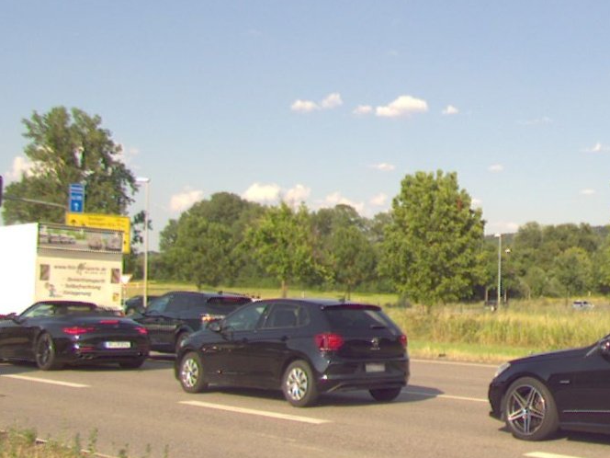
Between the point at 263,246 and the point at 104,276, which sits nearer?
the point at 104,276

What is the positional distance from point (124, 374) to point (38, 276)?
31.6 feet

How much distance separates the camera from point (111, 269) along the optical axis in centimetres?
2883

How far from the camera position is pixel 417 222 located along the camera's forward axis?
47.1 meters

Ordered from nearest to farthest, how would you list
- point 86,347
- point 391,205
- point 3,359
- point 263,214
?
1. point 86,347
2. point 3,359
3. point 391,205
4. point 263,214

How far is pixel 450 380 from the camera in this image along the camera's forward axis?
1798 cm

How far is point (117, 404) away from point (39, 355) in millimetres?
6543

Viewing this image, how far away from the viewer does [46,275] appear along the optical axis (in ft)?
91.1

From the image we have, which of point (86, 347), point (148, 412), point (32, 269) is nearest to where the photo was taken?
point (148, 412)

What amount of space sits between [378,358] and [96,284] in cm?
1768

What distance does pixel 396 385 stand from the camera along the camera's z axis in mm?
12530

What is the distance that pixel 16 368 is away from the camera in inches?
803

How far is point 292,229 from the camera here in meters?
70.9

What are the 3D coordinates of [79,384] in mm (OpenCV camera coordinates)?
(-3645, 2531, 16298)

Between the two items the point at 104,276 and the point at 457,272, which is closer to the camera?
the point at 104,276

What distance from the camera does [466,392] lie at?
1516cm

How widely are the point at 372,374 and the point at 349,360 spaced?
20.2 inches

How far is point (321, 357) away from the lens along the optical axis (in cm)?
1187

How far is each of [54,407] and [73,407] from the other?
23 centimetres

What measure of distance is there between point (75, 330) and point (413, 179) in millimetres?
32590

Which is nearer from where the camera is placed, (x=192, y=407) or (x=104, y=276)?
(x=192, y=407)

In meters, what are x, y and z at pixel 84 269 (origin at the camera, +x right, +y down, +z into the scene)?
(-6.13, 1.19, 28.35)

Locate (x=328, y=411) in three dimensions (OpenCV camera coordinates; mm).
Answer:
(318, 2303, 11993)
